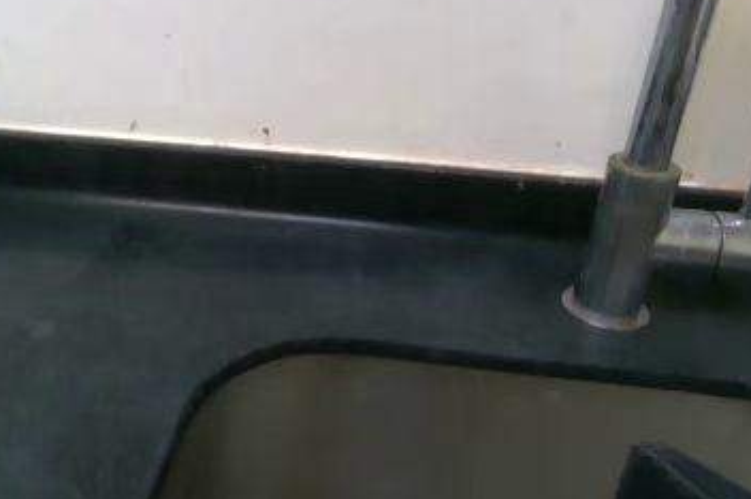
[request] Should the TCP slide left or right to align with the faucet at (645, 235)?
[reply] Right
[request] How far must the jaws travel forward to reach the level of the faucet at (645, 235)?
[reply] 25.7 cm
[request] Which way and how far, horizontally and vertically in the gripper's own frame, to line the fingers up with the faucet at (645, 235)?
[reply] Right 19.0 cm; down 10.7 cm
